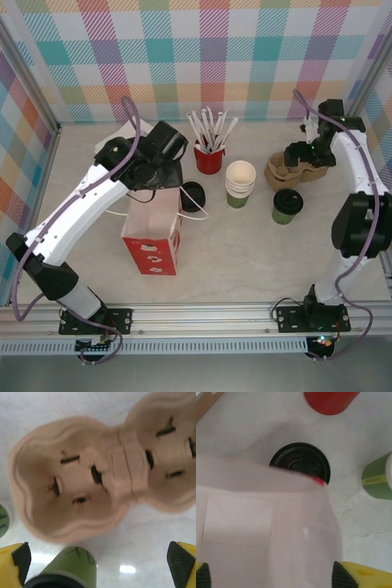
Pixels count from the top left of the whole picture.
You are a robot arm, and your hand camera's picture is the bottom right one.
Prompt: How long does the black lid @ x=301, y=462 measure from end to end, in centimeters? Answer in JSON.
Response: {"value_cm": 7.7}

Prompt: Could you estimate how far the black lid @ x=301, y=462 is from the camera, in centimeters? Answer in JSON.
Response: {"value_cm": 33.3}

